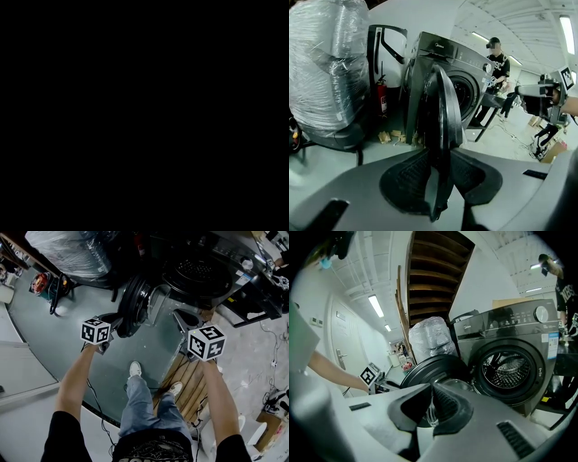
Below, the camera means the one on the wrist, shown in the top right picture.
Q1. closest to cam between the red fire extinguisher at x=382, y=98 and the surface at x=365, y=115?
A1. the surface at x=365, y=115

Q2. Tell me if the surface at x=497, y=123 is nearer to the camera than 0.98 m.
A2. no

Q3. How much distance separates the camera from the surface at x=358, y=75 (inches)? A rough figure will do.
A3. about 19 in

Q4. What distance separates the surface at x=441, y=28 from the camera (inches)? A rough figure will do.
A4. about 43 in

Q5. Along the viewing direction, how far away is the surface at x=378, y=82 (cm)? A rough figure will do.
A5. about 71 cm

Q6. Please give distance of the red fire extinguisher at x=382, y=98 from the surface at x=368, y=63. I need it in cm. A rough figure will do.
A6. about 36 cm

